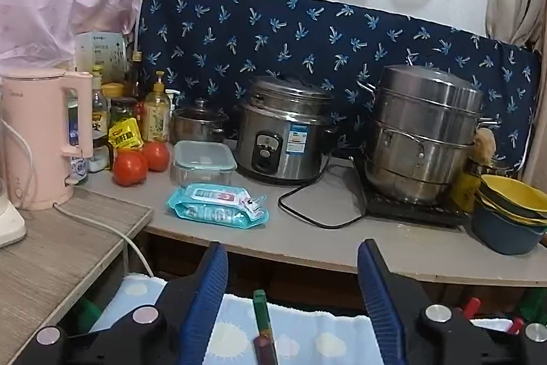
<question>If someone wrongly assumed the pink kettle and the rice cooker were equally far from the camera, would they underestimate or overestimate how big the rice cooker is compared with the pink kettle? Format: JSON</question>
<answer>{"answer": "underestimate"}</answer>
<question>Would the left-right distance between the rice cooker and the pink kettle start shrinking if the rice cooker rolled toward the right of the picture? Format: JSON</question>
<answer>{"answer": "no"}</answer>
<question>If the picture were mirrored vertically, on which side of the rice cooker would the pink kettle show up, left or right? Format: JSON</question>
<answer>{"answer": "left"}</answer>
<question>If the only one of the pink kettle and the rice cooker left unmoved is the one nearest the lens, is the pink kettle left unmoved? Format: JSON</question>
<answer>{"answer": "yes"}</answer>
